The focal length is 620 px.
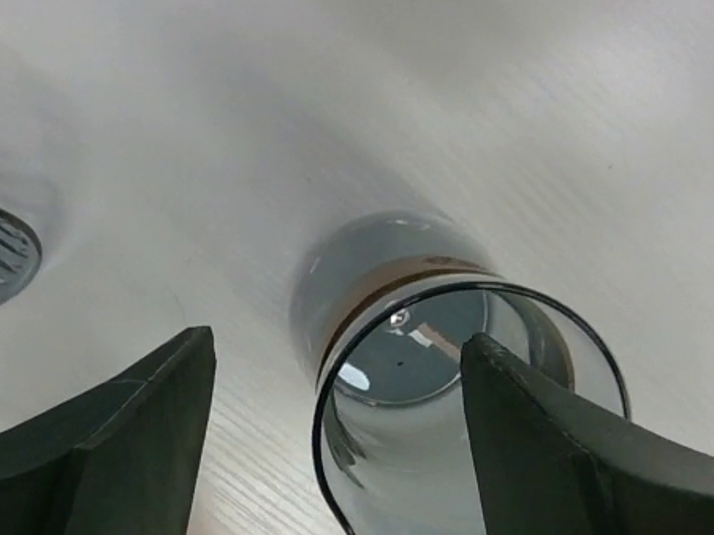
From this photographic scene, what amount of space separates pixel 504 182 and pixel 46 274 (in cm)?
19.4

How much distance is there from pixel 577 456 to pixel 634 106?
219 mm

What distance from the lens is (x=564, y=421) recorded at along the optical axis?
0.299 ft

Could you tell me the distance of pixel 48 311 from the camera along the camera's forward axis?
253 millimetres

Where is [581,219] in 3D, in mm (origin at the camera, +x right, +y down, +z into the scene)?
(94, -20, 264)

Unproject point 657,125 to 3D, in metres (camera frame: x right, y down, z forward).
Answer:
(0.125, -0.059, 0.261)

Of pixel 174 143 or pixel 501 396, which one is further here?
pixel 174 143

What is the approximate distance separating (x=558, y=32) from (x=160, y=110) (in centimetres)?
16.3

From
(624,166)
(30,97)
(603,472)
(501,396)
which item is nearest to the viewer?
(603,472)

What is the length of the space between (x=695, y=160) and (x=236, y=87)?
193 mm

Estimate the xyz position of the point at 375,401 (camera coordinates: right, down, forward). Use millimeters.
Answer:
(8, 57, 262)

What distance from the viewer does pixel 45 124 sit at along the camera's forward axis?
0.242m

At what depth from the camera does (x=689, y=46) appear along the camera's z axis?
0.257 metres

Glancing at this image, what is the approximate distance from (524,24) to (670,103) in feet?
0.228

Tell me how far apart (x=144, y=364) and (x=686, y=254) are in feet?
0.782

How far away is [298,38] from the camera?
245 millimetres

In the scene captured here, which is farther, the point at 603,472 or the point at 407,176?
the point at 407,176

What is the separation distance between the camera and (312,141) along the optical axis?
251mm

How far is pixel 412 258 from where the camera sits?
261mm

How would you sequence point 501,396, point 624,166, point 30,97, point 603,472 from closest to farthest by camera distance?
point 603,472
point 501,396
point 30,97
point 624,166

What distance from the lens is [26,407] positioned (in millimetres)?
258

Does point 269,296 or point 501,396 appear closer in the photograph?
point 501,396

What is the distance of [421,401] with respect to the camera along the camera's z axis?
26.4 cm
